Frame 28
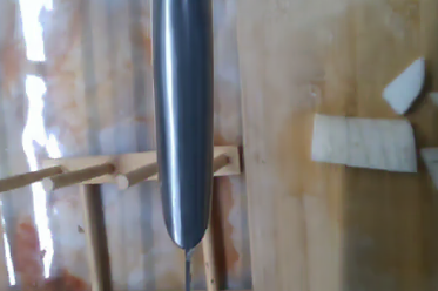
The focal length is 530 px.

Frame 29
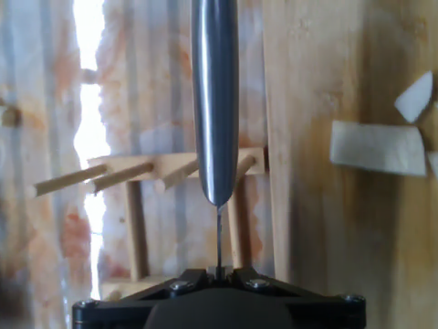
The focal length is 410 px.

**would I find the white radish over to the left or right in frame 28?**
right

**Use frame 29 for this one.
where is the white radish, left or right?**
right

